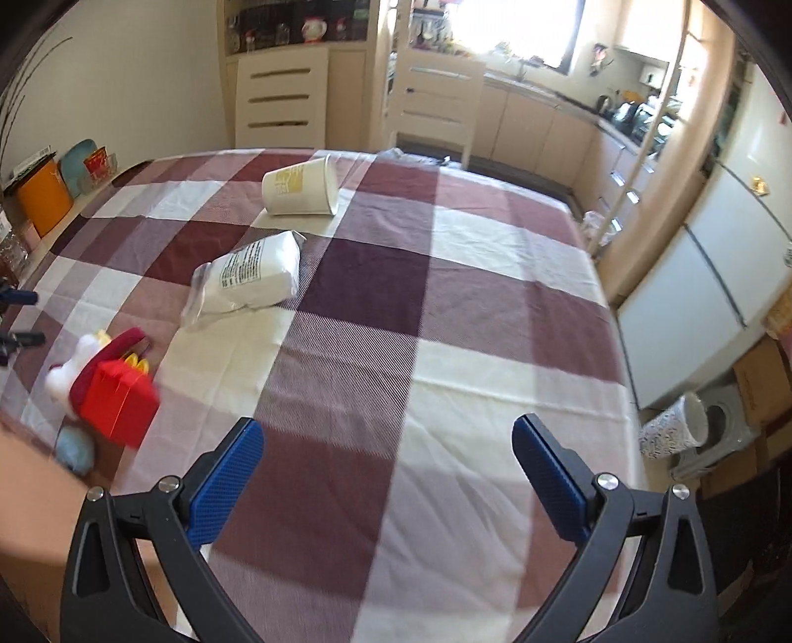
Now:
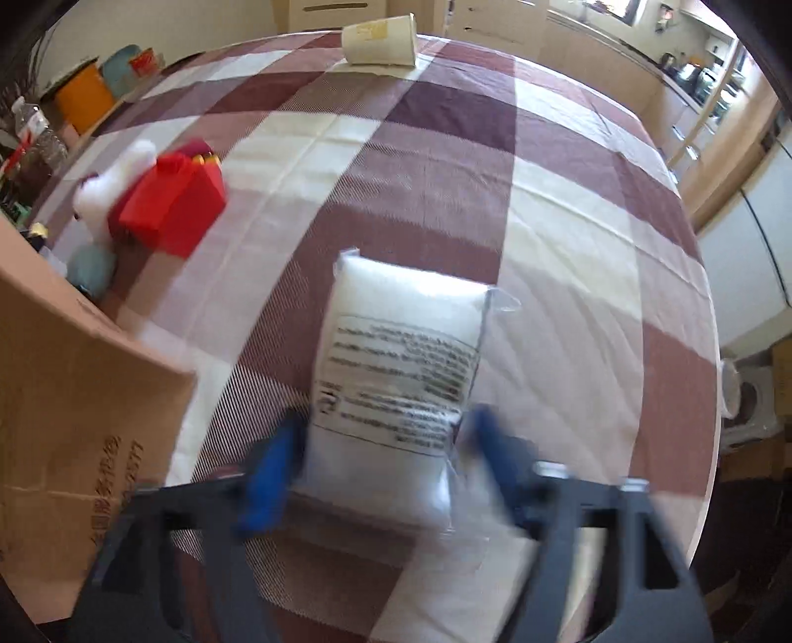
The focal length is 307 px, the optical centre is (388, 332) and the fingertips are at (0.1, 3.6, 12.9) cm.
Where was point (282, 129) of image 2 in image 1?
[211, 328]
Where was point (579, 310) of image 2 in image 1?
[465, 492]
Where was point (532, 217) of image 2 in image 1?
[427, 414]
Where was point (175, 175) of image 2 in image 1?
[116, 389]
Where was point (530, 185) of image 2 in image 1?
[429, 375]
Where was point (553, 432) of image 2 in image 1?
[440, 587]
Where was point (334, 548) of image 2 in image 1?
out of view
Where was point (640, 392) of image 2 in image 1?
[526, 545]
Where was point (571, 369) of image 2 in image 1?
[456, 541]
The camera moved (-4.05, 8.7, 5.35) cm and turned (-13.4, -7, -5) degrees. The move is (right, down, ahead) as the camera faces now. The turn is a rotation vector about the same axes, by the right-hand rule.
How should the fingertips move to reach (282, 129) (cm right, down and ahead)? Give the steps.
Same point in image 1: (211, 328)
Lens distortion: too large to triangulate
Estimated depth ≈ 20.4 cm
Right of the camera ≈ -8.9 cm
Down from the camera ≈ -17.0 cm
From the fingertips = (right, down, depth) - fingertips = (-8.9, -17.0, 20.4) - (0.1, 3.6, 12.9) = (-9.0, -20.6, 7.5) cm
Is that point where the fingertips would close? no
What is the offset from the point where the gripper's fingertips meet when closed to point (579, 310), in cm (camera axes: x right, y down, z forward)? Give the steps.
Same point in image 1: (465, 492)
Lens distortion: too large to triangulate
Estimated depth ≈ 15.4 cm
Right of the camera ≈ 11.2 cm
Down from the camera ≈ -1.3 cm
From the fingertips = (right, down, depth) - fingertips = (11.2, -1.3, 15.4) - (0.1, 3.6, 12.9) = (11.1, -4.9, 2.5) cm
Is that point where the fingertips would close? no
